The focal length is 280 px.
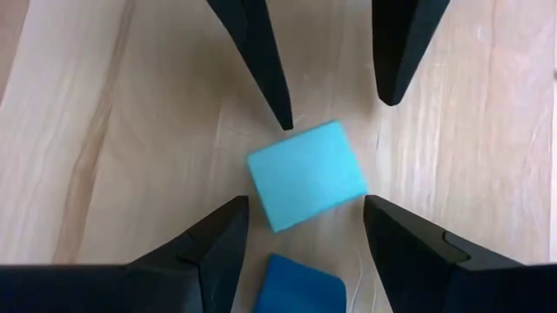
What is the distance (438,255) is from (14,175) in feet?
0.516

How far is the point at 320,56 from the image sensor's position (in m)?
0.123

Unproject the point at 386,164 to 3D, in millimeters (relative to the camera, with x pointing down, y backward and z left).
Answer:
(2, -118, -44)

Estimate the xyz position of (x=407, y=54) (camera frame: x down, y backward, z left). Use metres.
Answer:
(-0.035, -0.093, -0.042)

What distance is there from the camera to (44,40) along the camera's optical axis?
124 millimetres

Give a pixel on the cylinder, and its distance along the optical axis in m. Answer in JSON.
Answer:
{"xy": [300, 291], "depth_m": 0.104}

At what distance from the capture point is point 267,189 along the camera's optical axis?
10.1cm

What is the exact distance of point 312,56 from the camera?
12.3 centimetres

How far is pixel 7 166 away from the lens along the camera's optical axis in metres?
0.117

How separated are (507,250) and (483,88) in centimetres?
6.9

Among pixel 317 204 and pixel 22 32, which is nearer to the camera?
pixel 317 204

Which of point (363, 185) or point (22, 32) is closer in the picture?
point (363, 185)

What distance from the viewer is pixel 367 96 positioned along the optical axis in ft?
0.398

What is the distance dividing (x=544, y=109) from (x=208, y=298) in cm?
15.1

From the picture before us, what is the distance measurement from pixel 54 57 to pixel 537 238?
21.9cm

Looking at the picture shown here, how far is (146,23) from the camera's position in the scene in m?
0.125

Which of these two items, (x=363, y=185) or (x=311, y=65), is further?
(x=311, y=65)

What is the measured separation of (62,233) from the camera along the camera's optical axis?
11.4 centimetres
